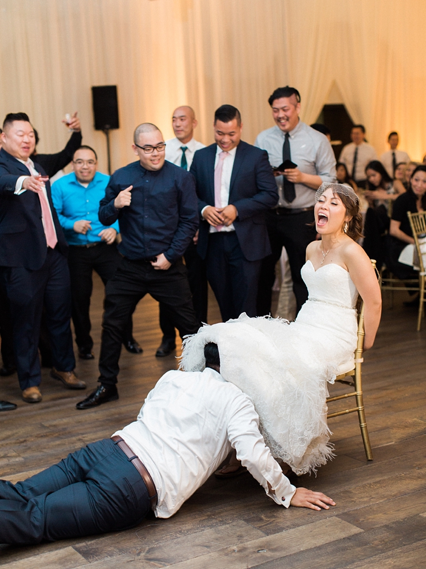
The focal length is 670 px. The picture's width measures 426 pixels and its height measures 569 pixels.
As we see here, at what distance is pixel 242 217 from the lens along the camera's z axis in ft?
13.4

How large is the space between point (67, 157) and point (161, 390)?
2.74 metres

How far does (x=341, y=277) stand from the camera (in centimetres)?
263

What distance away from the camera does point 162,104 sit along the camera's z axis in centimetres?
1055

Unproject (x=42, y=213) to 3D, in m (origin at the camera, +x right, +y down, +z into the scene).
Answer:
(-0.99, -0.41, 3.89)

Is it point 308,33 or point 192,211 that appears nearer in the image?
point 192,211

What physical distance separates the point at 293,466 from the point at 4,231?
223 cm

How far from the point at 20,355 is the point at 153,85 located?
293 inches

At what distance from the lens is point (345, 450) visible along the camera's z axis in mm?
2896

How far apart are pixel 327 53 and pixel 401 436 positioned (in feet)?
29.8

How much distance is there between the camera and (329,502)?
91.1 inches

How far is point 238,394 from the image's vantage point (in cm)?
221

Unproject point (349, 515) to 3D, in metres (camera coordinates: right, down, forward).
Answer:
(0.46, 0.78, 2.26)

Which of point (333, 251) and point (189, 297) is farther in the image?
point (189, 297)

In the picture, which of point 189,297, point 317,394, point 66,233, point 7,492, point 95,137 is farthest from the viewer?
point 95,137

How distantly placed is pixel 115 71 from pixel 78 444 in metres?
8.12

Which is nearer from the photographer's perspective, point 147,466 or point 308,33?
point 147,466

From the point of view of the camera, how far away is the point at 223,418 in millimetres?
2166

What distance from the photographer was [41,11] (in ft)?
31.1

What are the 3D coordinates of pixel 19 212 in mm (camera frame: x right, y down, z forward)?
(-1088, -404, 3758)

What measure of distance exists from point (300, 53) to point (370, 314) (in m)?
9.02

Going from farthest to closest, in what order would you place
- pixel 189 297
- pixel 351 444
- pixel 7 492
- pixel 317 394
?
1. pixel 189 297
2. pixel 351 444
3. pixel 317 394
4. pixel 7 492

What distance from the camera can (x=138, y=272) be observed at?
3.68 meters
